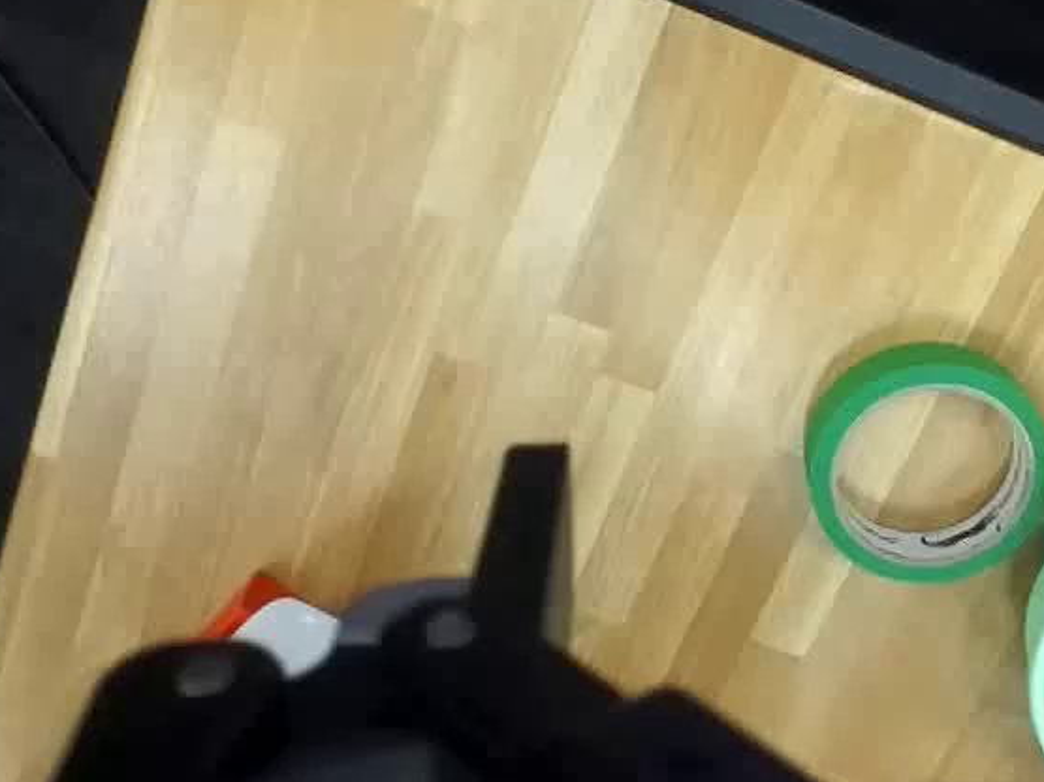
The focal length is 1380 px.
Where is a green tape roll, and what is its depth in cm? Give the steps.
Location: (962, 549)
Edges: (909, 344), (949, 580)
Span in pixels = sqrt((949 - 909)^2 + (580 - 344)^2) = 239 px
Actual span: about 10.2 cm
Depth = focal length * actual span / span in pixels = 1380 * 10.2 / 239 = 58.9 cm
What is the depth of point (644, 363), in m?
0.57
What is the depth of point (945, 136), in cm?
54.0
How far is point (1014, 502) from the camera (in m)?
0.57
